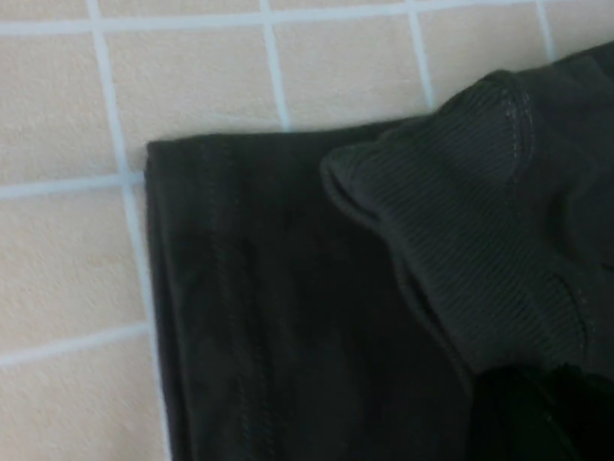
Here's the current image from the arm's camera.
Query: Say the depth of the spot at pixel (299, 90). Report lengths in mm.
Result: approximately 193mm
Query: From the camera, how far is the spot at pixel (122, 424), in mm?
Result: approximately 163mm
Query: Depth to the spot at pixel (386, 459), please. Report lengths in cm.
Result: approximately 18.2cm
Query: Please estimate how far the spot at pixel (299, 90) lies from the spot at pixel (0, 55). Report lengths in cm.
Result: approximately 7.8cm
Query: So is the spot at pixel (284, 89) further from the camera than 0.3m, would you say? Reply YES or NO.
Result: NO
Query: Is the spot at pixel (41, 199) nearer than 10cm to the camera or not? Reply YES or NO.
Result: NO
